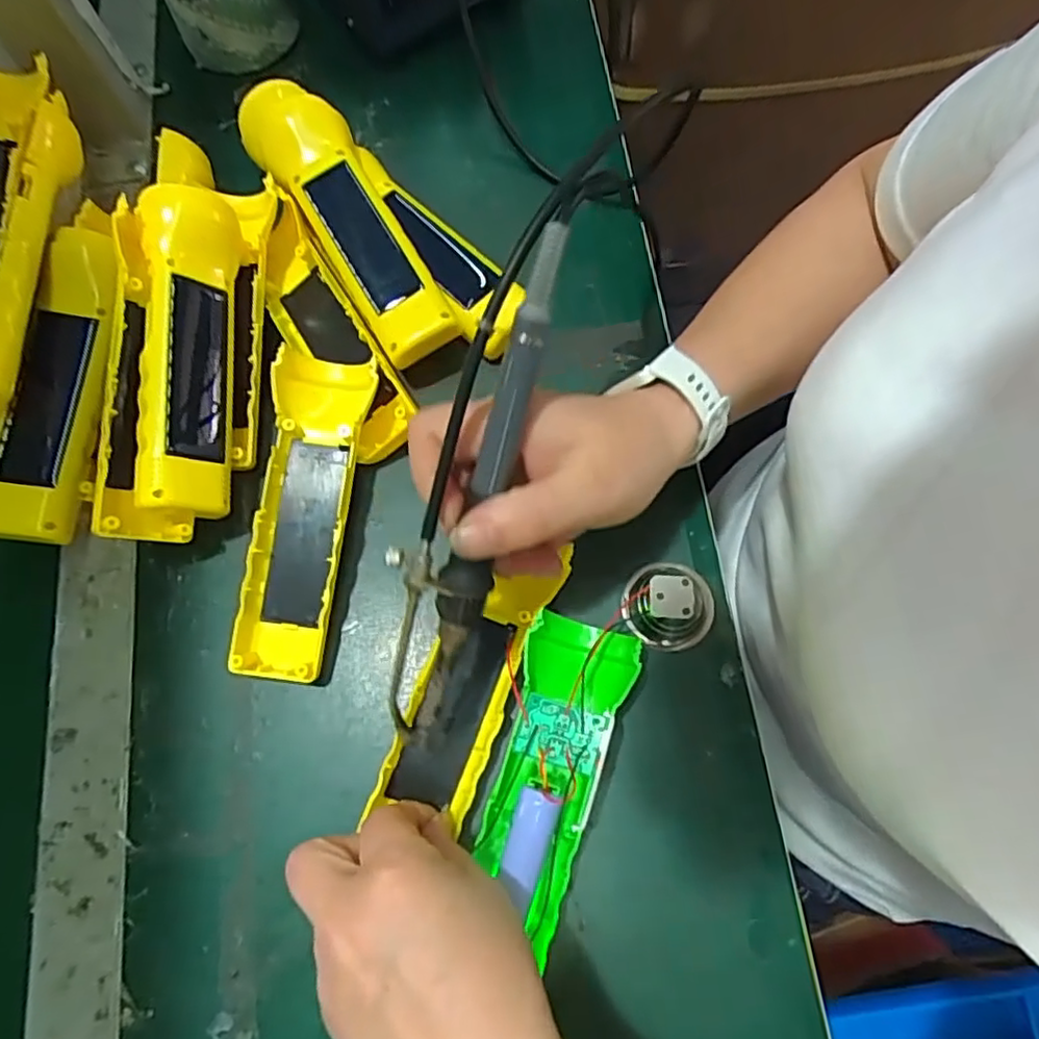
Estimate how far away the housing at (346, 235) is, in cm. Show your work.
Edge pixels: (258, 84), (439, 348)
True span ≈ 17.9 cm
Apparent span = sqrt((439 - 258)^2 + (348 - 84)^2) = 320 px
Focal length ≈ 670 px
Distance = focal length * true span / apparent span = 670 * 17.9 / 320 = 37.5 cm
